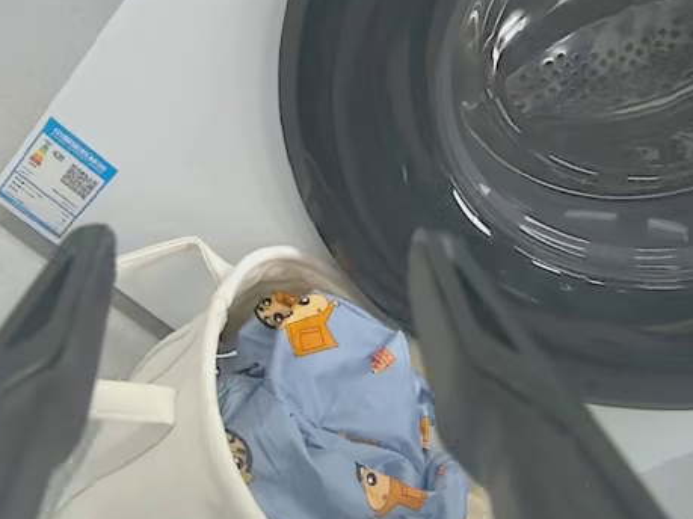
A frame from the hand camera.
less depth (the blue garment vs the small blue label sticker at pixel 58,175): the blue garment
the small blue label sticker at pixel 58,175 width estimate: 0.065 m
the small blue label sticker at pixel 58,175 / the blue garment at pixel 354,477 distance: 0.324 m
